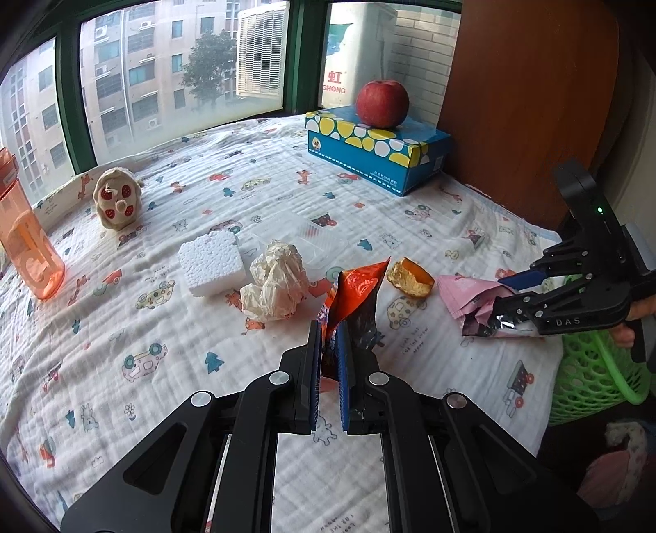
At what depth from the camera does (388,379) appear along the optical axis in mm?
76

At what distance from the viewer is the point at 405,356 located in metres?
0.19

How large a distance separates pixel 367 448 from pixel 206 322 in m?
0.17

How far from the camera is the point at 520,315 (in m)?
0.17

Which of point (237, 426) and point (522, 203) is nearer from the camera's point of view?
point (237, 426)

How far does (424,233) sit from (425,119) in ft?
3.15

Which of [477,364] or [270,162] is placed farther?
[270,162]

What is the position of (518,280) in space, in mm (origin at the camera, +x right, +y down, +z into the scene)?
(190, 16, 203)

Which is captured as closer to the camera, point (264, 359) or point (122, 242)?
point (264, 359)

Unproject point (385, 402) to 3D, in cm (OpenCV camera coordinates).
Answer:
(1.7, 4.2, 6.7)

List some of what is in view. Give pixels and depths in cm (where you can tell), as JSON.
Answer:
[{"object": "plush toy", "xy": [116, 199]}, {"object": "white foam block", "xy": [211, 263], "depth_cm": 21.6}, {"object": "red apple", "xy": [382, 103], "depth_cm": 30.9}, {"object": "green mesh basket", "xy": [591, 381]}, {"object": "orange snack wrapper", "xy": [355, 295], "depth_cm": 14.4}, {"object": "orange bottle", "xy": [25, 246]}]

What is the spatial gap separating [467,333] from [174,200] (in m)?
0.41

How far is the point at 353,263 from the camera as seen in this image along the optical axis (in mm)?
263

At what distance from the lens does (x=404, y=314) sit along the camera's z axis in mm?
222

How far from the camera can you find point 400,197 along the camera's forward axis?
361 millimetres

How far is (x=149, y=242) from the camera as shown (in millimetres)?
260

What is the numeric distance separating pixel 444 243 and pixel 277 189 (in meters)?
0.24

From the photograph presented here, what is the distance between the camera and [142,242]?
25.8 cm
